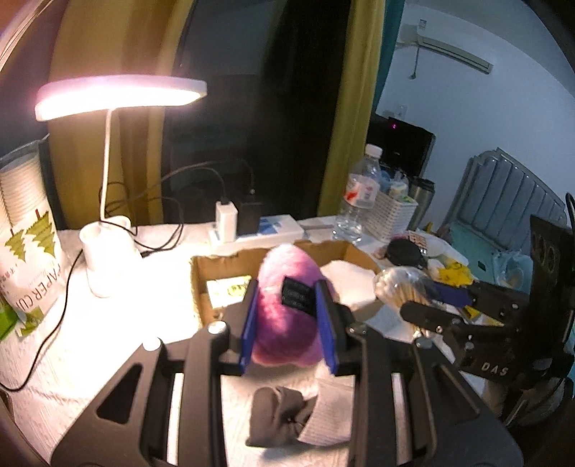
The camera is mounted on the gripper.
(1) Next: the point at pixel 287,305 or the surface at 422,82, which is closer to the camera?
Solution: point at pixel 287,305
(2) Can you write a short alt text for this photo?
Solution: A robot gripper works above a cluttered white table beside a dark window.
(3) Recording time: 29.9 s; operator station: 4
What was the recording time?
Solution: The recording time was 29.9 s.
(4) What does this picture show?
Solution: Black gripper jaws reach over a cluttered white table with a lit lamp, an open tan box and various small items, in front of a dark window with curtains.
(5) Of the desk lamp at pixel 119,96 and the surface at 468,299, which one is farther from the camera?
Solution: surface at 468,299
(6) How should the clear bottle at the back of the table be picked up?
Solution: Gently, keeping it upright
